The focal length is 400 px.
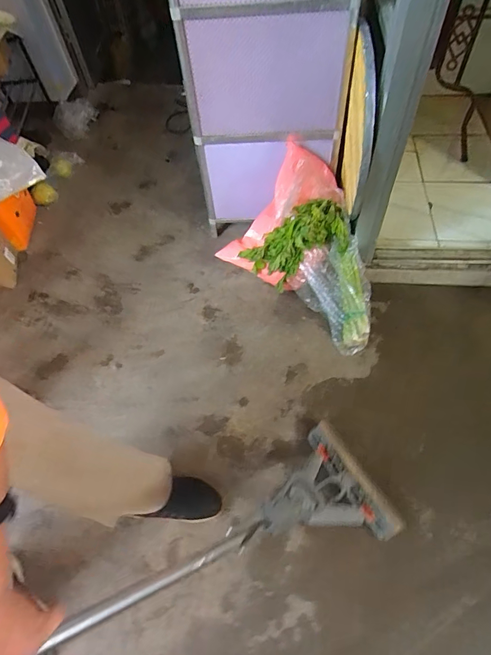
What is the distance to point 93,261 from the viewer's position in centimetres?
142.6

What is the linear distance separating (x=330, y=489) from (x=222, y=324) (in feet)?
1.873

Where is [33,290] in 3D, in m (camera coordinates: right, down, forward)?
(-0.717, -0.126, 1.347)

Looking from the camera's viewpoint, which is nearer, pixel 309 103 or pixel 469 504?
pixel 469 504

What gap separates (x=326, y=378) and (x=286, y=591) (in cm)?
52.6

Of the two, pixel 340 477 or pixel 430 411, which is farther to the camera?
pixel 430 411

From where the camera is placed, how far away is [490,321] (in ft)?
3.926

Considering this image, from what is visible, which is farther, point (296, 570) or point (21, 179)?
point (21, 179)

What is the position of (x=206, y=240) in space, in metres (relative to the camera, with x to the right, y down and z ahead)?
(-0.141, -0.315, 1.440)

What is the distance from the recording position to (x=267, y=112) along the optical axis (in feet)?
4.245

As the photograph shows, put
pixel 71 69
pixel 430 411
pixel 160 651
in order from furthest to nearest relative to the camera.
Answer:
pixel 71 69, pixel 430 411, pixel 160 651

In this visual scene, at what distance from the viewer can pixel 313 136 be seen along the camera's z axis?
1.168 m

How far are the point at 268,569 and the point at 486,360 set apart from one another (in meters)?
0.814

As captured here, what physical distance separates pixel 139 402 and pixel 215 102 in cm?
94.0

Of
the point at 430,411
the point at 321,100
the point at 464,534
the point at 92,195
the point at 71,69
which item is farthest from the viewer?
the point at 71,69

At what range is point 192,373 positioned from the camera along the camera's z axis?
1.162 metres

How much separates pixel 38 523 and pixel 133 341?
53.1 centimetres

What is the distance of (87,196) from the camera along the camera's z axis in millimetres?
1575

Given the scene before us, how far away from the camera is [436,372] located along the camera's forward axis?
113.4 centimetres

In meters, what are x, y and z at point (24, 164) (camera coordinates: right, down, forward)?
(-0.688, -0.505, 1.240)

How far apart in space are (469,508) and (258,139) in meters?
1.099

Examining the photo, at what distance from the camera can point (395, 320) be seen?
122.9cm

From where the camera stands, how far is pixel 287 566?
87.9 cm
